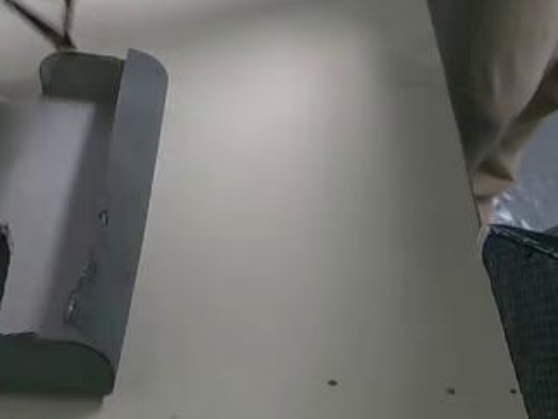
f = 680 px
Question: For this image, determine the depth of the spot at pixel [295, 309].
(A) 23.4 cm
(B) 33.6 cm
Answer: A

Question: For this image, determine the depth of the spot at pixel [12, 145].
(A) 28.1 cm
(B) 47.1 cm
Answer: A

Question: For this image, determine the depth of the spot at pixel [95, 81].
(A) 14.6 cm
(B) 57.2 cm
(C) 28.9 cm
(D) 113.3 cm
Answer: C

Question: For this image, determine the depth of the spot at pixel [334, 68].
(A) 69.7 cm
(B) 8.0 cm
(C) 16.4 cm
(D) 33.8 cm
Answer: D

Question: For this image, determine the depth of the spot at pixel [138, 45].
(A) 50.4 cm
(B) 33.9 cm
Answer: B

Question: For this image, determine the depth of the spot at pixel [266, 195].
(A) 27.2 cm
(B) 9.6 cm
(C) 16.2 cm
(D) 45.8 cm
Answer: A

